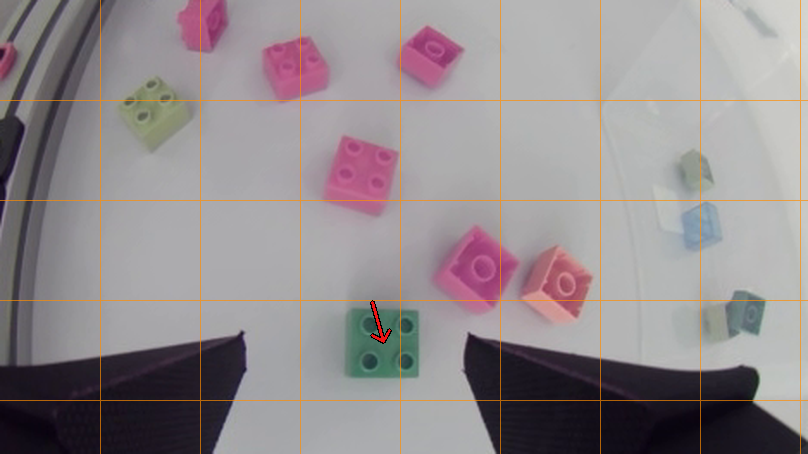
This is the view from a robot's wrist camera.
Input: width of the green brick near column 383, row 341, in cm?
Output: 3.2 centimeters
